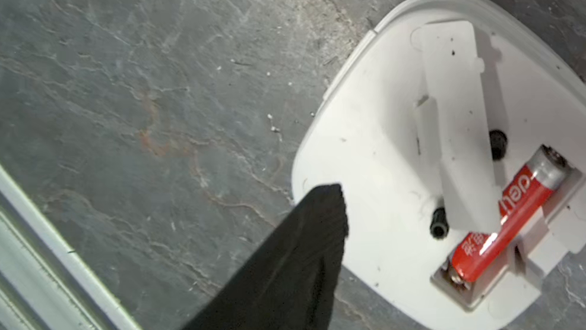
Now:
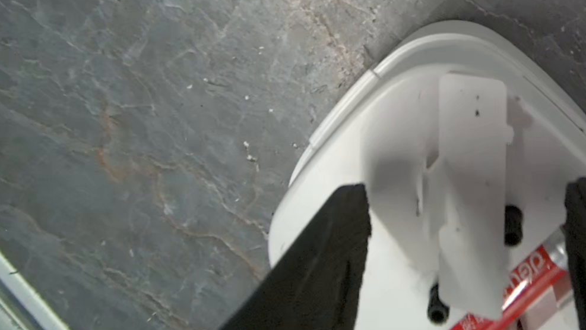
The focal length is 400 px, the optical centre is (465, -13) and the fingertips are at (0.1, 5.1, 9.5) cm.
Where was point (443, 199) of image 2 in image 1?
[438, 133]
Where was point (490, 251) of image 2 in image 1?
[482, 173]
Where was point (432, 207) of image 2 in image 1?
[429, 143]
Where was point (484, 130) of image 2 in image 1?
[461, 65]
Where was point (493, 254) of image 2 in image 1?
[485, 174]
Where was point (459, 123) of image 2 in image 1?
[440, 63]
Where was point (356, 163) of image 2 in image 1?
[360, 109]
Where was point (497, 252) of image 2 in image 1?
[488, 171]
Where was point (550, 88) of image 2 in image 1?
[531, 39]
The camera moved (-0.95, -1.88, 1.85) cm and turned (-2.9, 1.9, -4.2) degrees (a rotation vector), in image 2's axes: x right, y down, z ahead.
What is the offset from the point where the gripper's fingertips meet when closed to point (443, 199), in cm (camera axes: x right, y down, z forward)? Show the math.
Same point in image 1: (438, 133)
Lens distortion: small
Without the rotation = (438, 133) rotated by (2.9, -1.9, 4.2) degrees = (415, 108)
Shift in y = 108 - 199 = -91 px
Pixels from centre = 108 - (-13) = 121 px
Depth = (focal length * move down - pixels from centre * move ahead) / shift = (400 * (-1.88) - 121 * 1.85) / (-91) = (-752 - 223.85) / (-91) = -975.85 / (-91) = 10.7 cm
Right of the camera ≈ -0.6 cm
Down from the camera ≈ 5.3 cm
From the fingertips = (right, down, depth) - fingertips = (-0.6, 5.3, 10.7) - (0.1, 5.1, 9.5) = (-0.7, 0.2, 1.2) cm
If I closed now, would that point be between the fingertips? maybe
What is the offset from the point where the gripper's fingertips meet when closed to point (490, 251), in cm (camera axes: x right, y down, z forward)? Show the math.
Same point in image 1: (482, 173)
Lens distortion: small
Without the rotation = (482, 173) rotated by (2.9, -1.9, 4.2) degrees = (456, 149)
Shift in y = 149 - 251 = -102 px
Pixels from centre = 149 - (-13) = 162 px
Depth = (focal length * move down - pixels from centre * move ahead) / shift = (400 * (-1.88) - 162 * 1.85) / (-102) = (-752 - 299.7) / (-102) = -1051.7 / (-102) = 10.3 cm
Right of the camera ≈ 0.6 cm
Down from the camera ≈ 6.4 cm
From the fingertips = (right, down, depth) - fingertips = (0.6, 6.4, 10.3) - (0.1, 5.1, 9.5) = (0.5, 1.3, 0.8) cm
If I closed now, would that point be between the fingertips? maybe
